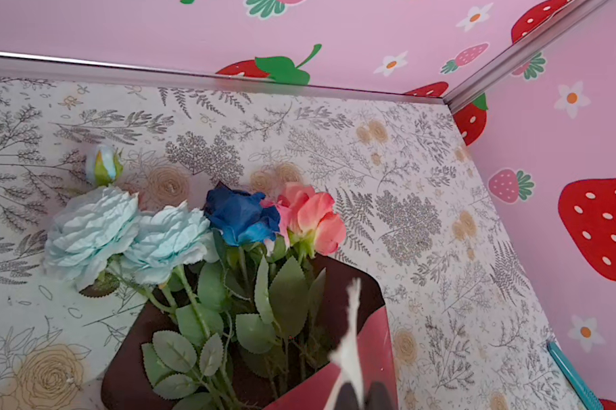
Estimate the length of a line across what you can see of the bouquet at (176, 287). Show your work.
Real size ≈ 23.5 cm
Edges: (43, 262), (317, 315)
Size in the image = √((317 - 43)² + (315 - 262)²) = 279 px
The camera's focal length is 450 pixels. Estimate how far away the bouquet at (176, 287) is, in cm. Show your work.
Depth = focal length · real size / size in the image = 450 · 23.5 / 279 = 37.9 cm
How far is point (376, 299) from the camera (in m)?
0.450
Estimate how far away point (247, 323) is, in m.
0.385
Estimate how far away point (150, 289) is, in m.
0.383
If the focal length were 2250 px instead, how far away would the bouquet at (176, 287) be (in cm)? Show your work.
Depth = focal length · real size / size in the image = 2250 · 23.5 / 279 = 189.5 cm
